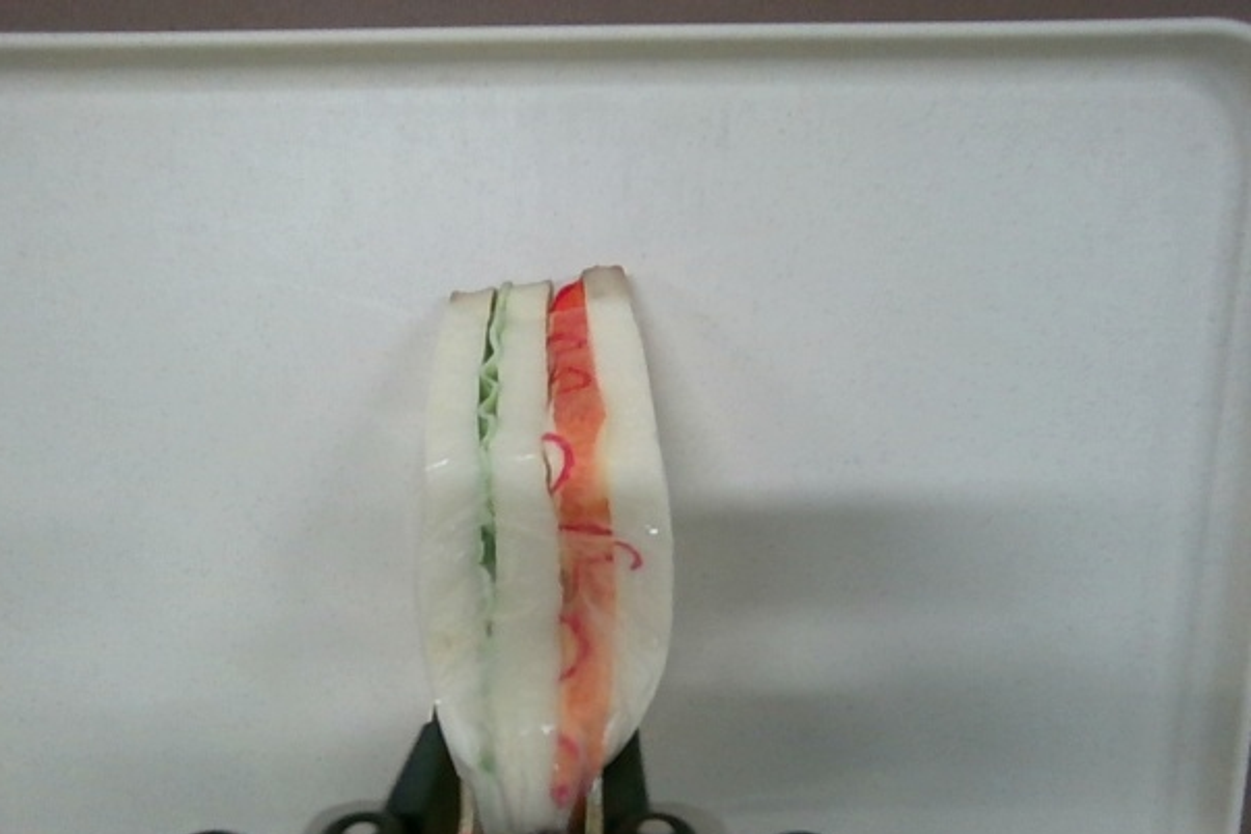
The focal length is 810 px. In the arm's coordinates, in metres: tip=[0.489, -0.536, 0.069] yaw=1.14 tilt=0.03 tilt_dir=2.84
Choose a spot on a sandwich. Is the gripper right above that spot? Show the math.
Sandwich: pixel (546, 540)
Spot straight below the gripper: (533, 766)
Offset right in the picture ~ 0.004 m
Offset up in the picture ~ 0.049 m
Picture right, in the arm's axes = (cos(yaw), sin(yaw)) = (cos(1.14), sin(1.14)) = (0.418, 0.909)
Picture up, in the arm's axes = (-sin(yaw), cos(yaw)) = (-0.909, 0.418)
Move = offset right * picture right + offset up * picture up = 0.004 * (0.418, 0.909) + 0.049 * (-0.909, 0.418) = (-0.043, 0.024) m
New position = tip + move = (0.489, -0.536) + (-0.043, 0.024) = (0.446, -0.512) m
Length of the move = sqrt((-0.043)**2 + 0.024**2) = 0.049 m
Lined up (within 0.02 m)? 0.049 >= 0.02, so no
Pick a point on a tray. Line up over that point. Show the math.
Tray: pixel (961, 312)
Spot straight below the gripper: (533, 766)
Offset right in the picture ~ 0.111 m
Offset up in the picture ~ 0.095 m
Picture right, in the arm's axes = (cos(yaw), sin(yaw)) = (cos(1.14), sin(1.14)) = (0.418, 0.909)
Picture up, in the arm's axes = (-sin(yaw), cos(yaw)) = (-0.909, 0.418)
Move = offset right * picture right + offset up * picture up = 0.111 * (0.418, 0.909) + 0.095 * (-0.909, 0.418) = (-0.040, 0.141) m
New position = tip + move = (0.489, -0.536) + (-0.040, 0.141) = (0.449, -0.395) m
Length of the move = sqrt((-0.040)**2 + 0.141**2) = 0.147 m
Lined up already (within 0.02 m)? 0.147 >= 0.02, so no
